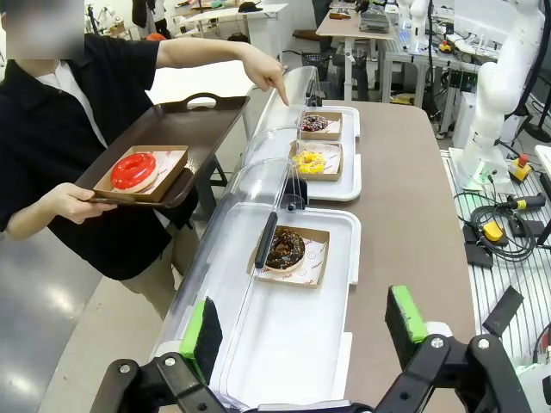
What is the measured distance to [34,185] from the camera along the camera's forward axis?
0.48 metres

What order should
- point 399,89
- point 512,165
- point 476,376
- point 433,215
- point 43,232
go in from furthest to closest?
point 399,89 > point 43,232 > point 512,165 > point 433,215 > point 476,376

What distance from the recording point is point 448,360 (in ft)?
0.28

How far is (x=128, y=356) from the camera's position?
4.440 ft

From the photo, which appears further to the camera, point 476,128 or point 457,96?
point 457,96

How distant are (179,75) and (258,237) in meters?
1.35

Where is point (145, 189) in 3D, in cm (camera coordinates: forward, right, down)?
(45.7, -20.1, -3.2)

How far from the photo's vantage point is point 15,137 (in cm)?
42.0

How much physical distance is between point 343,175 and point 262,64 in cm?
34.3

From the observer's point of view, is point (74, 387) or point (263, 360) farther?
point (74, 387)

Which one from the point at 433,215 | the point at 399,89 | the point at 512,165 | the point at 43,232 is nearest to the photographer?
the point at 433,215

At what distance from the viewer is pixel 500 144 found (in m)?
1.91

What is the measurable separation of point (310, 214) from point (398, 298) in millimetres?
555

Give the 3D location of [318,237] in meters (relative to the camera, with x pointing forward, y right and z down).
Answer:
(0.636, 0.088, 0.057)

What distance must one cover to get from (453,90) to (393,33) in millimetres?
708

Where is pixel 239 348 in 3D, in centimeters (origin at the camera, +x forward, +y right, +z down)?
(49.8, -6.0, 23.6)

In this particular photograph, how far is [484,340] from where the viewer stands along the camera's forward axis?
8.3cm

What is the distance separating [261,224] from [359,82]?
2300mm

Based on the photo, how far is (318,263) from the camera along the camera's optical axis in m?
0.61

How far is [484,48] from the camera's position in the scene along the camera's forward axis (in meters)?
1.63

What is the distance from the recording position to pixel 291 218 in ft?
2.22

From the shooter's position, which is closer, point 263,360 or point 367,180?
point 263,360

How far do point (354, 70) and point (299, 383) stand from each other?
7.908 ft
